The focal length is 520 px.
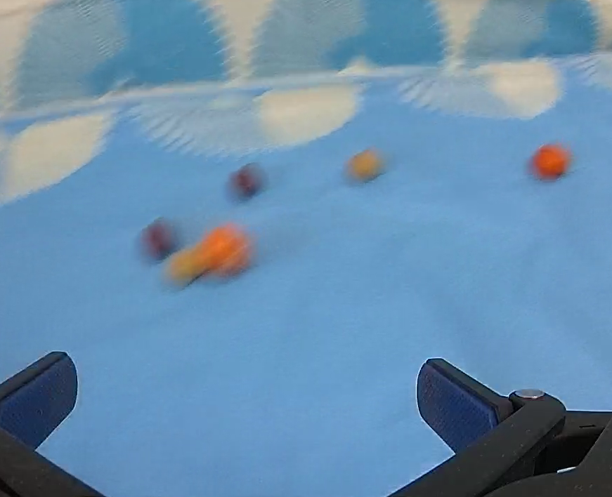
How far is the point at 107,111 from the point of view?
601mm

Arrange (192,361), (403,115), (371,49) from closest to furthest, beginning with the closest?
(192,361), (403,115), (371,49)

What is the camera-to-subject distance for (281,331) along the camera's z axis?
365 mm

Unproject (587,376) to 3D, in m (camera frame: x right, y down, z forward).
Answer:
(0.195, 0.087, 0.315)

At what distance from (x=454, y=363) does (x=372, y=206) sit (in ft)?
0.583

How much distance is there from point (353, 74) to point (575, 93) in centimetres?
31.3

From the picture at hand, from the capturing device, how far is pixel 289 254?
0.425m

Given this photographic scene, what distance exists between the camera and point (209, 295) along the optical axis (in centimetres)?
39.3

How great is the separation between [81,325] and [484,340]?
0.296m

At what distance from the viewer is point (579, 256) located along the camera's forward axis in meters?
0.406

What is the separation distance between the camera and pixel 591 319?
354 mm

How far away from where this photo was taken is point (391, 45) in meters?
0.668

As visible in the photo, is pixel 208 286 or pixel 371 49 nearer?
pixel 208 286

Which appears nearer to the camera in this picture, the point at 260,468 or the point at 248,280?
the point at 260,468

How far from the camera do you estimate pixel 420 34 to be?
66.8 centimetres

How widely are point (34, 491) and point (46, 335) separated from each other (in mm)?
348

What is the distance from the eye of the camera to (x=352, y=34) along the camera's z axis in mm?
647

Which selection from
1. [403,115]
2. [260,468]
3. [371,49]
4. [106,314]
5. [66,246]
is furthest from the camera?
[371,49]

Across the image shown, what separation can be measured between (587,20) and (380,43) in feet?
1.205

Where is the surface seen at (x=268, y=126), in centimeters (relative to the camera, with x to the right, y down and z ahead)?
(-4.2, -13.8, 58.2)

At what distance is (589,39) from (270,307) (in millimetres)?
708

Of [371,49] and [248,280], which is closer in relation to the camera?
[248,280]

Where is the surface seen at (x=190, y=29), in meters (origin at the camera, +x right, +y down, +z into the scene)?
(-0.137, -0.270, 0.594)
